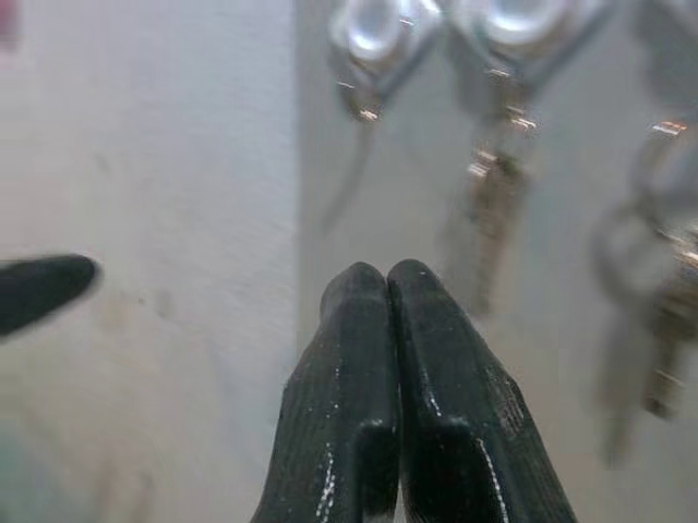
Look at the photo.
How far is the spot at (377, 387) from where the picture was taken in cm? Leave out the unit.
Answer: 6.1
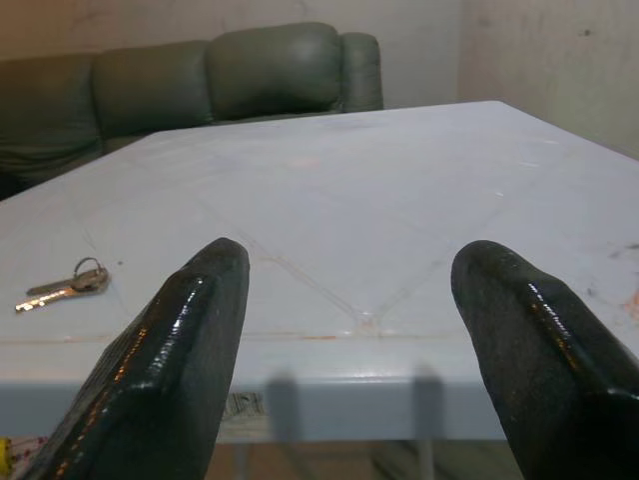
How far is the spot at (497, 182) from where the picture was taken in cm? Leave out the unit.
Answer: 39.8
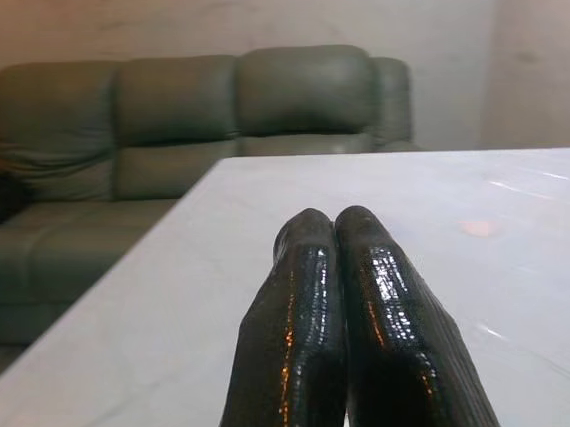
How far is the spot at (176, 370) from where the picture was taken in cm? Leave out the unit.
Answer: 26.2
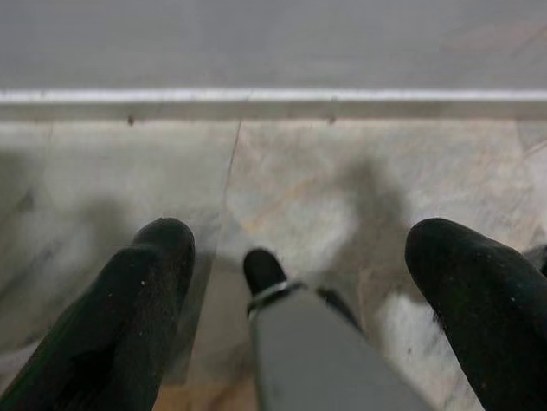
How far is the spot at (486, 264) from where the picture was taken in cm? Leave out the unit.
Answer: 7.2
